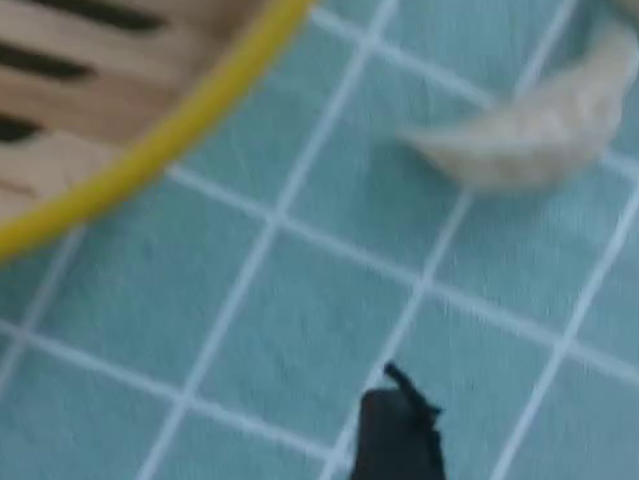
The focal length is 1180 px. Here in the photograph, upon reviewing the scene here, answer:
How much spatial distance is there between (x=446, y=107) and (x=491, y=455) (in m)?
0.09

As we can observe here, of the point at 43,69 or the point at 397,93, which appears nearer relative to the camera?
the point at 43,69

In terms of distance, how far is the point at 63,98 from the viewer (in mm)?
240

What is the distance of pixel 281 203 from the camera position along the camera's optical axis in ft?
0.92

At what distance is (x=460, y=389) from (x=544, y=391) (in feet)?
0.07

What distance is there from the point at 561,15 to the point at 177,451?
0.14 m

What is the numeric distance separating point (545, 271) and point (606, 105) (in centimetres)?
4.4

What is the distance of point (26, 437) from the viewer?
0.890 feet

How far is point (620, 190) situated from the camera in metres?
0.30

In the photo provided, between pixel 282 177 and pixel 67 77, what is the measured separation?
6.0 cm

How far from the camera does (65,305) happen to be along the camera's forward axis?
271 mm

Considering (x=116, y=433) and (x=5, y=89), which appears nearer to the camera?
(x=5, y=89)

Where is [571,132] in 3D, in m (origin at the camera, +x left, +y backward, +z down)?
(-0.063, -0.295, -0.027)

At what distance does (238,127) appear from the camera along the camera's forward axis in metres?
0.28

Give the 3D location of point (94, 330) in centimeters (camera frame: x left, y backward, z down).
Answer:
(5.2, -27.3, 2.1)

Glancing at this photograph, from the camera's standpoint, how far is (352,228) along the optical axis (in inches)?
11.25

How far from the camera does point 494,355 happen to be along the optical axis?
29.6 centimetres

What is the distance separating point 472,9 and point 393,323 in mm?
80

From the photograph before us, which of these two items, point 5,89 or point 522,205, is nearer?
point 5,89

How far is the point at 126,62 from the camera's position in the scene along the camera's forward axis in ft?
0.79

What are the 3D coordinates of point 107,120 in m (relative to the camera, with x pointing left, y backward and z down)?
(0.044, -0.241, -0.025)
